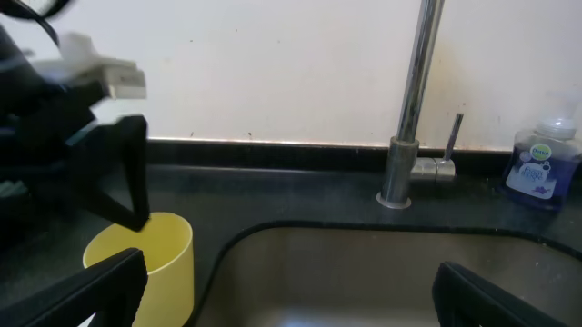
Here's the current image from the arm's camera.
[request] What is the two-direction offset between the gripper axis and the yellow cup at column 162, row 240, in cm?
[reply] left by 11.8cm, down by 10.9cm
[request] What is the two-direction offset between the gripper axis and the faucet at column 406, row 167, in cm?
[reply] right by 14.8cm, down by 11.0cm
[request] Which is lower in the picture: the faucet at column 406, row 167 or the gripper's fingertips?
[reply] the gripper's fingertips
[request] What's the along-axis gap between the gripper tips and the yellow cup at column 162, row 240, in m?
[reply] ~0.133m
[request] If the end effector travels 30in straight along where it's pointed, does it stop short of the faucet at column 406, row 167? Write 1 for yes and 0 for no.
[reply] 0
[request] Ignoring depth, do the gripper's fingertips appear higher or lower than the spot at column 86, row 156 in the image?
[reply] lower
